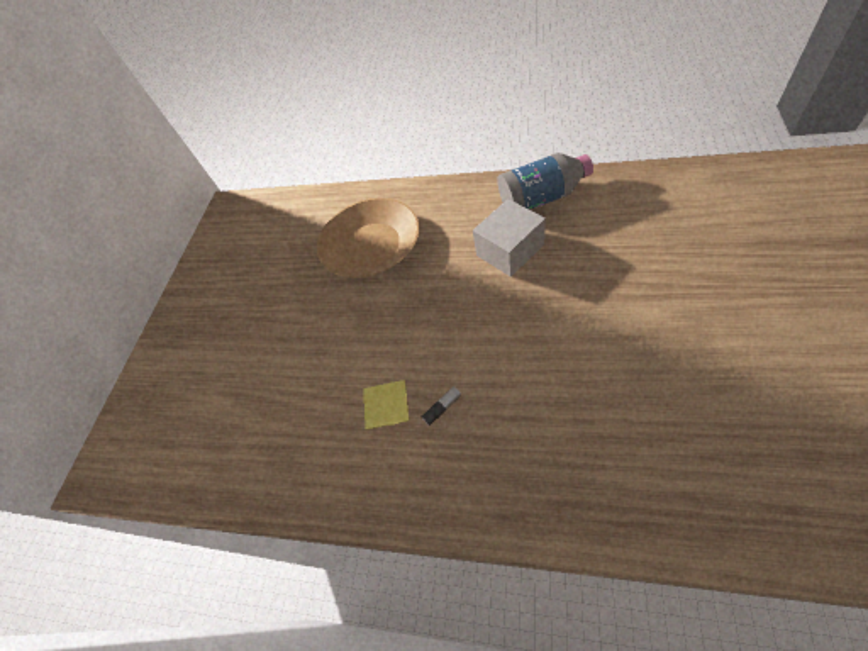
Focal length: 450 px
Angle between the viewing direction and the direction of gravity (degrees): 34
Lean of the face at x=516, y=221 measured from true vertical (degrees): 90
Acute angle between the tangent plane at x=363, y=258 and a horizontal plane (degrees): 2
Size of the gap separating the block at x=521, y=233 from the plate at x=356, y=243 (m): 0.082
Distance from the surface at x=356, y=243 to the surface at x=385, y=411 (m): 0.274
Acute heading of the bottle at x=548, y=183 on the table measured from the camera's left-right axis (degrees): 18
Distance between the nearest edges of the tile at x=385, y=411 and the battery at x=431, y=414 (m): 0.015
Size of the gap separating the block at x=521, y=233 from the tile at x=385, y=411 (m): 0.194
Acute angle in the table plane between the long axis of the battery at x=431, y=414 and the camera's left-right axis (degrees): 42
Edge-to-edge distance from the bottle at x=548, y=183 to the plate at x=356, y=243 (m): 0.125
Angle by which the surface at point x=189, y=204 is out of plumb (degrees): 0
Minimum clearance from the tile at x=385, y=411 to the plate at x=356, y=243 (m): 0.154
